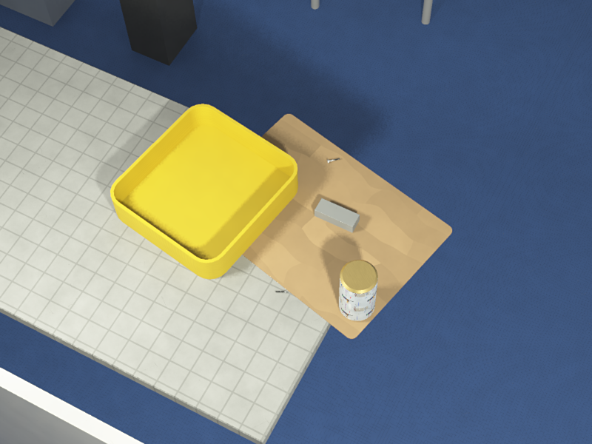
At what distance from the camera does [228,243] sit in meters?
1.93

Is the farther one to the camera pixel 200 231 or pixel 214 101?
pixel 214 101

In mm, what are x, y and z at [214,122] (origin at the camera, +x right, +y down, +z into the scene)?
(-165, -201, 2044)

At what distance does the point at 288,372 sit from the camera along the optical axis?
1.80 m

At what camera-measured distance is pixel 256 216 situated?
74.05 inches

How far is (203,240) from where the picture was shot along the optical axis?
193.0cm

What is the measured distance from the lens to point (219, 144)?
2040mm

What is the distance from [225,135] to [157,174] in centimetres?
16.0

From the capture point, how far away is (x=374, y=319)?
2.87 m

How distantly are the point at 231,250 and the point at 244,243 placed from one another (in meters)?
0.04

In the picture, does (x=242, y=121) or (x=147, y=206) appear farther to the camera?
(x=242, y=121)

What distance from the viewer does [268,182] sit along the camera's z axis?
1992 mm

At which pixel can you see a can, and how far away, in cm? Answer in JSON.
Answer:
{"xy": [357, 290], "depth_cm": 173.8}

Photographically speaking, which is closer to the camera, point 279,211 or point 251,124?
point 279,211

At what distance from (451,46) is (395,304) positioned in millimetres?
970

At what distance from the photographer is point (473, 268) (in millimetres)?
2949

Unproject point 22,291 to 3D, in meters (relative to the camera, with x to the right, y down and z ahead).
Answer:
(-0.509, 0.129, 1.888)

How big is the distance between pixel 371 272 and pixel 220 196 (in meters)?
0.38
